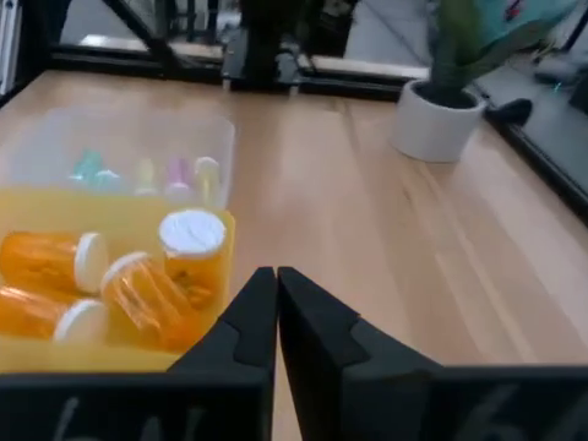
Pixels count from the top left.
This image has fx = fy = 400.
Rotating the image by a full turn, which half holds the orange translucent bottle near (140,289), left or right?
Answer:
left
In a horizontally flipped copy of this photo, is the white cap near (82,325) to the right or left of the orange medicine bottle near (191,230)?
Answer:
right
Moving from the orange medicine bottle near (191,230) to the white cap near (82,325), does the horizontal pixel coordinate increase?
Answer:
no
